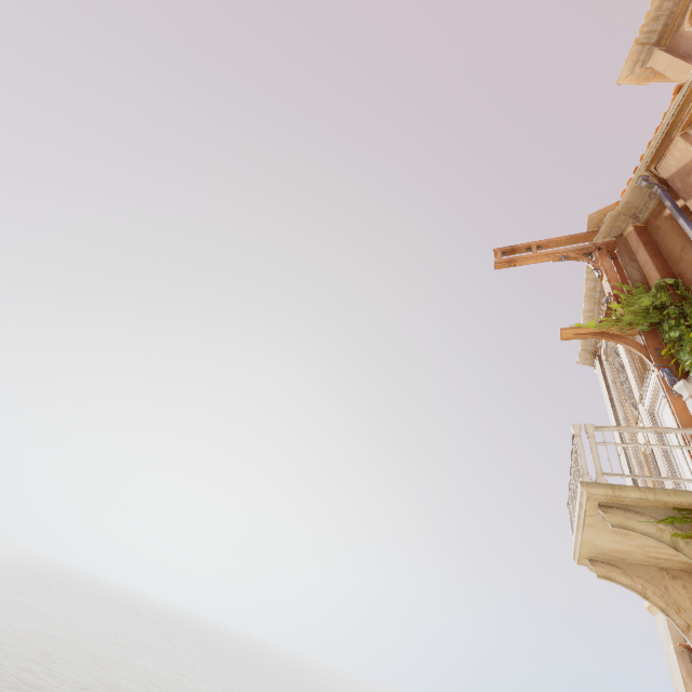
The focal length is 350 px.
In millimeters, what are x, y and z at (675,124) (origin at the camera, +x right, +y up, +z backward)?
(7044, 4731, -7402)

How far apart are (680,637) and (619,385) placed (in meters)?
6.57

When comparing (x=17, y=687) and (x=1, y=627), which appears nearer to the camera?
(x=17, y=687)

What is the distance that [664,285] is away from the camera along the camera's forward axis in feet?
23.9

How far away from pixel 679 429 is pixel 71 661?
261ft

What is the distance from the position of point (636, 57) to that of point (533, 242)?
5574 millimetres

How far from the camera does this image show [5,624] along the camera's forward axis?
58.3m

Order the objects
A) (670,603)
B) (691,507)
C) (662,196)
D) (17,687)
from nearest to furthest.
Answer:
(691,507) → (670,603) → (662,196) → (17,687)

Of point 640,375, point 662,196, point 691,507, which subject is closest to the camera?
point 691,507

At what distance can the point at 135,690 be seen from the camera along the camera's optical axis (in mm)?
49219

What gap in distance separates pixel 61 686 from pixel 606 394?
6294 centimetres

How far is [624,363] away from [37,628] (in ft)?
325

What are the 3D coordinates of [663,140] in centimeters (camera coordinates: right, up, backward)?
(702, 456, -765)

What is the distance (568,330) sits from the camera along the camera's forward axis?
803 cm

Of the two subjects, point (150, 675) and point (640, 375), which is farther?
point (150, 675)

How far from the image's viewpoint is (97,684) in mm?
45312

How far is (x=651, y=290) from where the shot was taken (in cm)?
755

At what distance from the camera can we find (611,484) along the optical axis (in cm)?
533

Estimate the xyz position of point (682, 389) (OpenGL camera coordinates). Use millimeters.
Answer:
(3966, -516, -4074)

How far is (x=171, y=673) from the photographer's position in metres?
69.8

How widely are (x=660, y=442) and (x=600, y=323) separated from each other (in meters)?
3.00

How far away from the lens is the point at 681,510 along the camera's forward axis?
496cm

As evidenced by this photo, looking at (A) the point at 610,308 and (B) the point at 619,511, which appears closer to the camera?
(B) the point at 619,511
